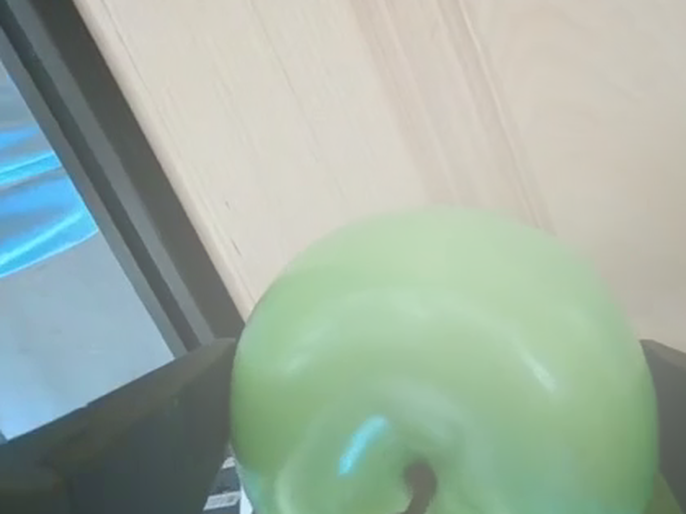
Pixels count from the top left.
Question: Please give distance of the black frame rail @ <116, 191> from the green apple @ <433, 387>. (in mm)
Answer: 104

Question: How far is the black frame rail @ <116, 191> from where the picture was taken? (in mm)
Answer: 140

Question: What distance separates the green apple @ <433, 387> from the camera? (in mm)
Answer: 72

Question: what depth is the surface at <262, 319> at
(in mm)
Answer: 85

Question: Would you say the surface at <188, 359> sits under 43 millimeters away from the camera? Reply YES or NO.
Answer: NO

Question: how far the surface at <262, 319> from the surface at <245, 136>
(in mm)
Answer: 53

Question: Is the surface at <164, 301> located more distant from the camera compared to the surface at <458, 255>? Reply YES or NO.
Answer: YES

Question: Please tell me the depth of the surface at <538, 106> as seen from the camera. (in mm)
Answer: 100

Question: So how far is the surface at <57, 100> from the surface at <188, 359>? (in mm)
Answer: 82

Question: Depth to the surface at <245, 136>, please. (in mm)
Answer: 121

